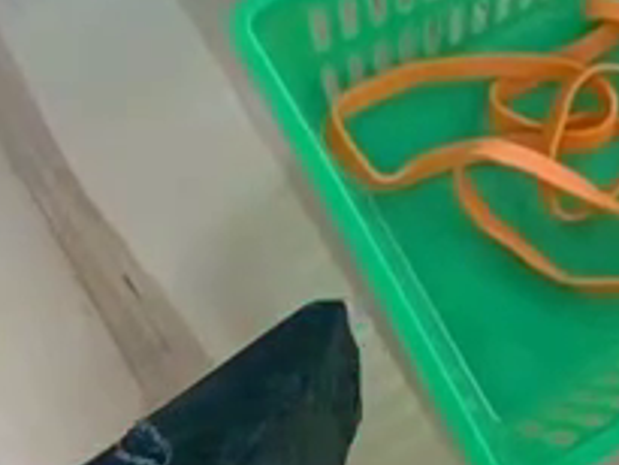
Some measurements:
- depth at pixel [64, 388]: 23.8 cm
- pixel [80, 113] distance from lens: 25.4 cm
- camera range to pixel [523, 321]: 23.3 cm
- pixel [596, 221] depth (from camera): 23.7 cm
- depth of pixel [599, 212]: 23.6 cm
